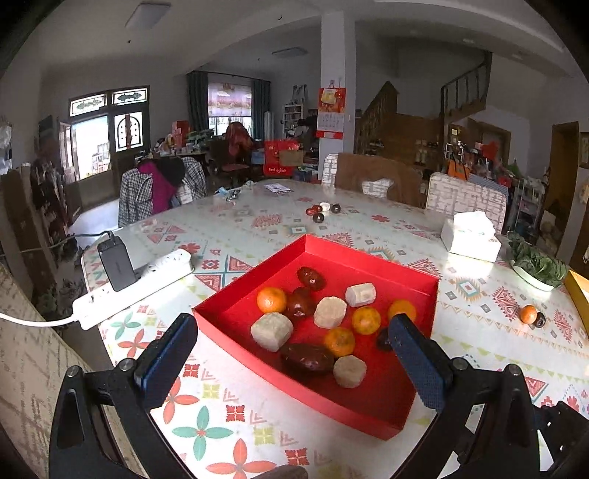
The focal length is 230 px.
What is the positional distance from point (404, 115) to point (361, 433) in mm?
4694

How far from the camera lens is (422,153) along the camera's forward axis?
2.94 meters

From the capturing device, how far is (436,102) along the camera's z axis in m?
3.15

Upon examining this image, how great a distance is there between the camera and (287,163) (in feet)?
9.09

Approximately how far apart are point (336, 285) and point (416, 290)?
0.13 m

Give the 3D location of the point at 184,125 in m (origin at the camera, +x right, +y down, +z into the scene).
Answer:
(-2.078, -2.343, 3.491)

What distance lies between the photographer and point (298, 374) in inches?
7.69

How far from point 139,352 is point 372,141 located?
4.24 meters

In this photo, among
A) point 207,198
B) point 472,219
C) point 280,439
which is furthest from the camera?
point 207,198

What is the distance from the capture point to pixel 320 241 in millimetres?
380

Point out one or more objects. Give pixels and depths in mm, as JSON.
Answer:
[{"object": "black charger", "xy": [117, 264], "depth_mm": 237}, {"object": "red tray", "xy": [368, 258], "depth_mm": 338}, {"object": "white power strip", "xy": [133, 287], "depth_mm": 265}]

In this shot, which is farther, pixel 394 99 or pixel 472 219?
pixel 394 99

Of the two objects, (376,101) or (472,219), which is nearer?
(472,219)

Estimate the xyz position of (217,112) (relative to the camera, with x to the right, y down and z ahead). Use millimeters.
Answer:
(-2043, -3647, 5026)

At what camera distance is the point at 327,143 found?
255.9 centimetres

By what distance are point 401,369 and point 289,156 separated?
2.86 meters

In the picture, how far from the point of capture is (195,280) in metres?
0.33

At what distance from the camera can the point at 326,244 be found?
37.4 cm
